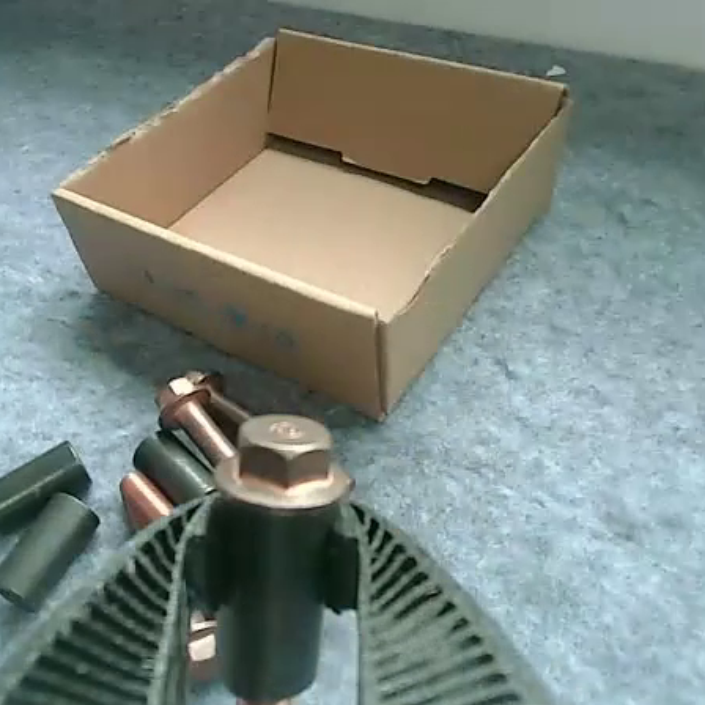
- What's the depth to the cardboard box?
- I'd estimate 0.336 m.
- Measure the width of the cardboard box from the image.
- 0.161 m
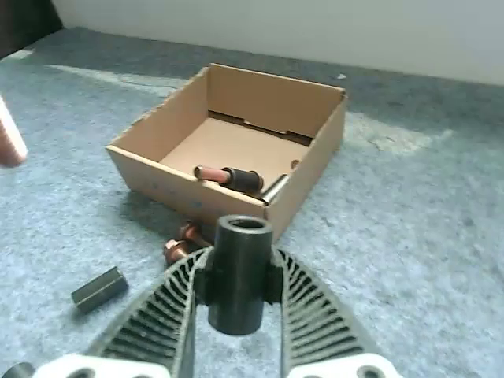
- What's the depth to the cardboard box?
- I'd estimate 0.384 m.
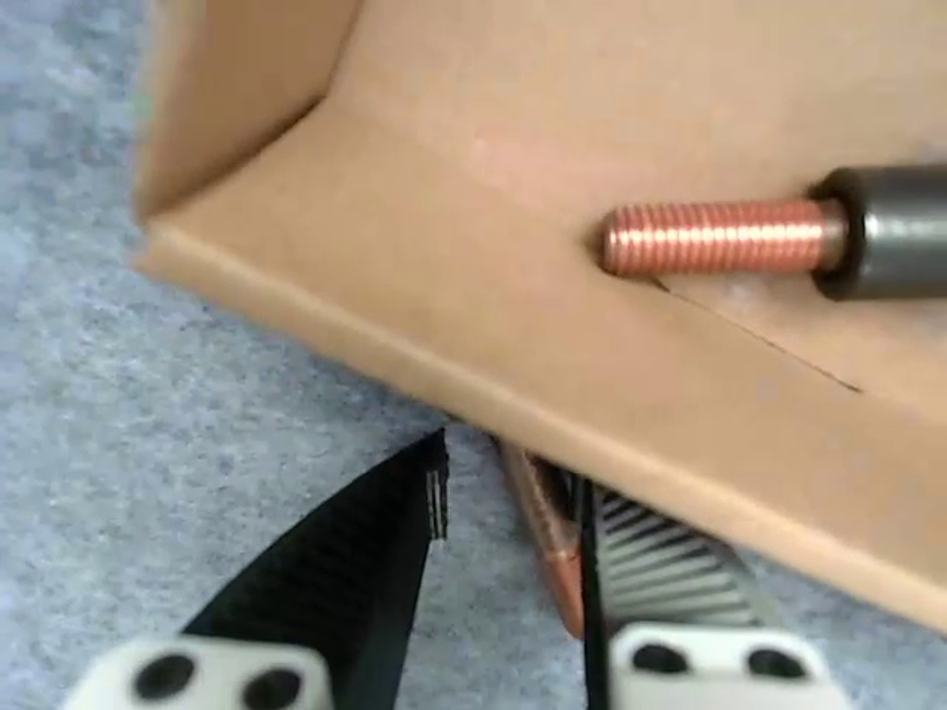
- What's the depth to the cardboard box?
- I'd estimate 0.077 m.
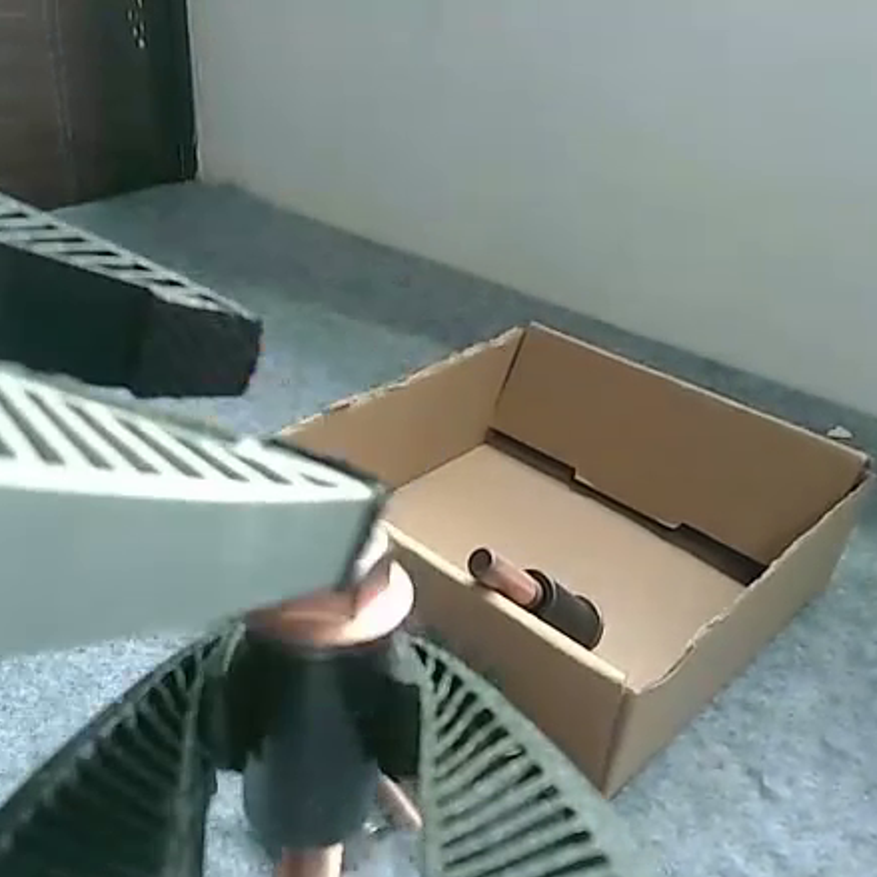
- What's the depth to the copper bolt near <308, 874>?
- I'd estimate 0.127 m.
